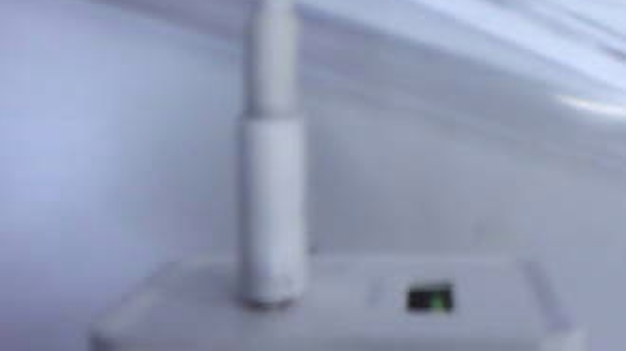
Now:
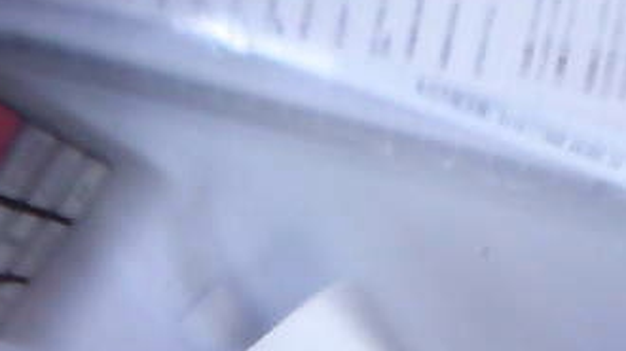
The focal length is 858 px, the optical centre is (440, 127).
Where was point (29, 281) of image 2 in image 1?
out of view
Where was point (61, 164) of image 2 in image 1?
out of view
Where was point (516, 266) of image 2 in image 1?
[537, 255]
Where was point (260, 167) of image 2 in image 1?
[105, 72]
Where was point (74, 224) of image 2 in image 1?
out of view
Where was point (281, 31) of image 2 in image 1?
out of view
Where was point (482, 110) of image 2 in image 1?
out of view
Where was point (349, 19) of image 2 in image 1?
out of view
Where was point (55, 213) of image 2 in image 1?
out of view
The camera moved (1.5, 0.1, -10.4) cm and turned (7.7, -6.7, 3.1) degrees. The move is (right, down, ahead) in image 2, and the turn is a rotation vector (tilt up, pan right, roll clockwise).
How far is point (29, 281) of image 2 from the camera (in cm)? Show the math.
Match in image 1: out of view, so can't triangulate
Depth by eye ~ 23.8 cm
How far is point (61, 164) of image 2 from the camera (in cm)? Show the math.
Match in image 1: out of view, so can't triangulate
Depth by eye ~ 21.1 cm
